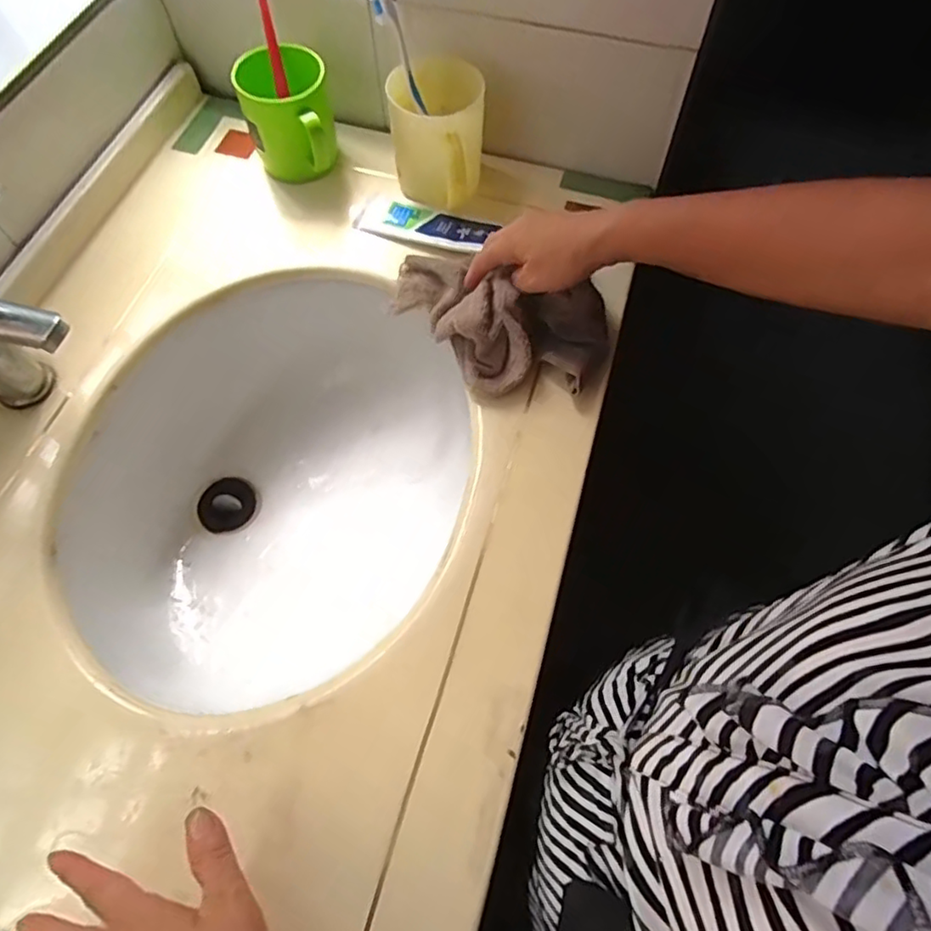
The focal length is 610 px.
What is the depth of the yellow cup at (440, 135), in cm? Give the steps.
Opposite edges: (438, 56), (438, 210)
Actual size ≈ 14.8 cm
Size in pixels = 210 - 56 = 154 px
Distance from the camera = focal length × actual size / size in pixels = 610 × 14.8 / 154 = 58.6 cm
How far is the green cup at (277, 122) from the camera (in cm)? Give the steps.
Opposite edges: (263, 44), (311, 180)
Actual size ≈ 14.2 cm
Size in pixels = √((311 - 263)² + (180 - 44)²) = 144 px
Distance from the camera = focal length × actual size / size in pixels = 610 × 14.2 / 144 = 60.2 cm
